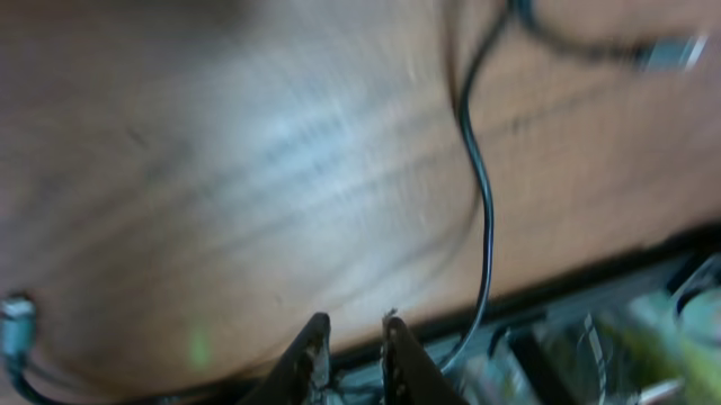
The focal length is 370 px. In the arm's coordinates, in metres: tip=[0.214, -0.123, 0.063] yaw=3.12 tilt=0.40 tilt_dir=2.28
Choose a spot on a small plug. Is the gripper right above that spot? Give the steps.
Small plug: pixel (674, 52)
Spot straight below the gripper: (309, 163)
Gap right in the image ≈ 0.164 m
Gap up in the image ≈ 0.031 m
Image right, in the arm's axes = (cos(yaw), sin(yaw)) = (cos(3.12), sin(3.12)) = (-1.000, 0.022)
Image up, in the arm's axes = (-sin(yaw), cos(yaw)) = (-0.022, -1.000)
Move = gap right × image right + gap up × image up = 0.164 × (-1.000, 0.022) + 0.031 × (-0.022, -1.000) = (-0.165, -0.027) m
New position = tip + move = (0.214, -0.123) + (-0.165, -0.027) = (0.049, -0.150) m
Distance to move = √((-0.165)² + (-0.027)²) = 0.167 m
Lined up (within 0.02 m)? 0.167 ≥ 0.02, so no
